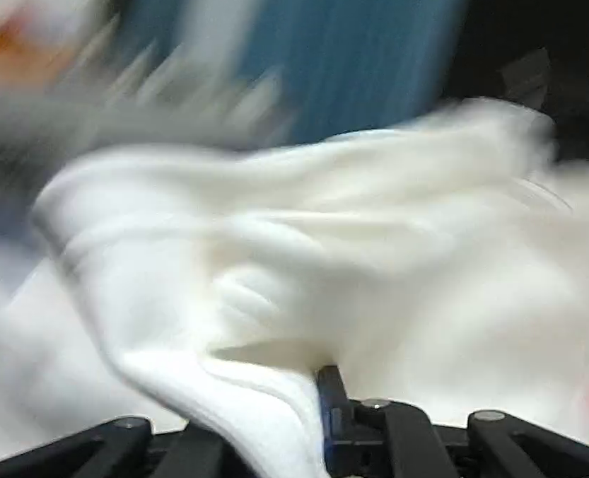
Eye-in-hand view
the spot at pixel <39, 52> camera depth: 1.4 metres
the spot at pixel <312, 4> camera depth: 2.1 metres
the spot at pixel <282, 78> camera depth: 2.2 metres
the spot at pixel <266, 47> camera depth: 2.2 metres
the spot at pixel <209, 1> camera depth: 2.1 metres
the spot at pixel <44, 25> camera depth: 1.5 metres
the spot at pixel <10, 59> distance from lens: 1.3 metres
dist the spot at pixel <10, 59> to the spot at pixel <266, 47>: 1.2 metres
